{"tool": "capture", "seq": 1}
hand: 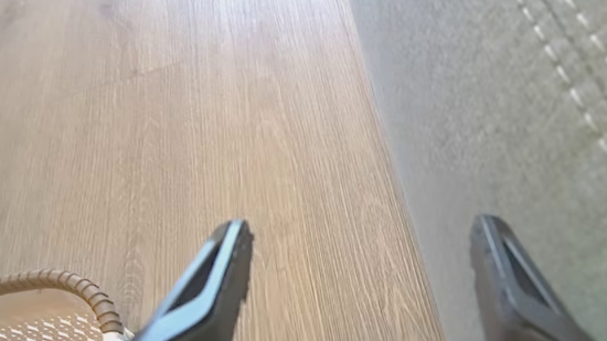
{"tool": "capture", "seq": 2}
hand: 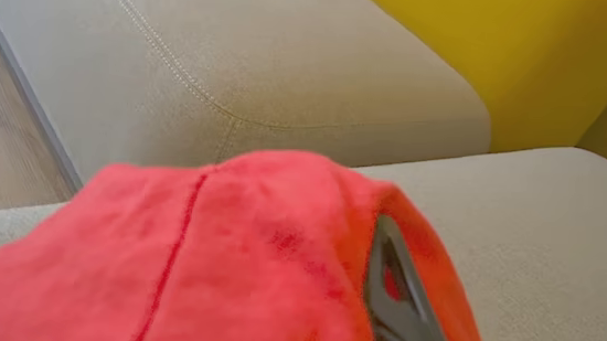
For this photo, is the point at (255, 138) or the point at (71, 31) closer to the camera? The point at (255, 138) is nearer.
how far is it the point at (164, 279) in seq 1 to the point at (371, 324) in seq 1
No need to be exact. Around 20 cm.
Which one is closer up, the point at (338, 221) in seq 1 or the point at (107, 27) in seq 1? The closer one is the point at (338, 221) in seq 1.
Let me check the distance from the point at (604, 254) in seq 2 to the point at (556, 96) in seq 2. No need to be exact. Around 44 cm.
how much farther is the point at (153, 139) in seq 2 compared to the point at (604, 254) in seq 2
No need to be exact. The point at (153, 139) in seq 2 is 9 cm farther back.
